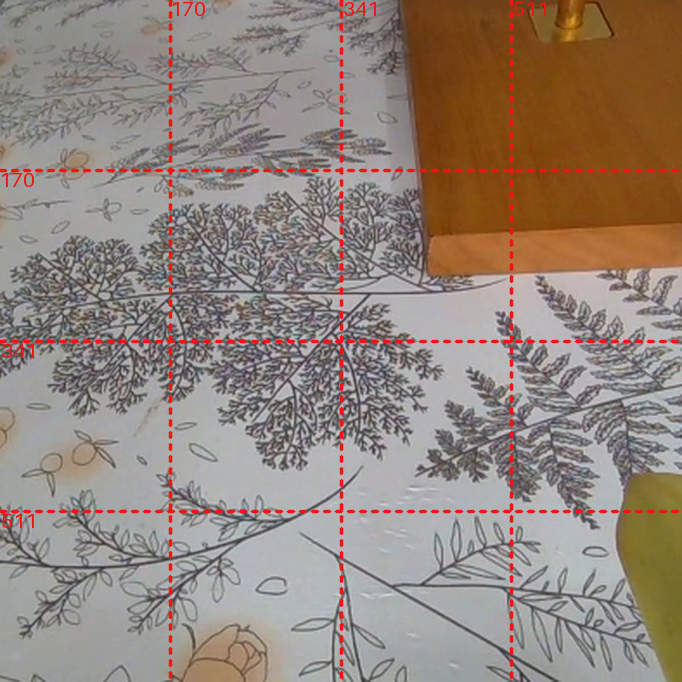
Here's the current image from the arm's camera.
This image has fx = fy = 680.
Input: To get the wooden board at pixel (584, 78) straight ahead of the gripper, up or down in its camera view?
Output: Up.
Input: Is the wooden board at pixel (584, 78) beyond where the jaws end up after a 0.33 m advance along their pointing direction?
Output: Nope.
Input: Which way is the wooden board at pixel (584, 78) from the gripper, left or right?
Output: Right.
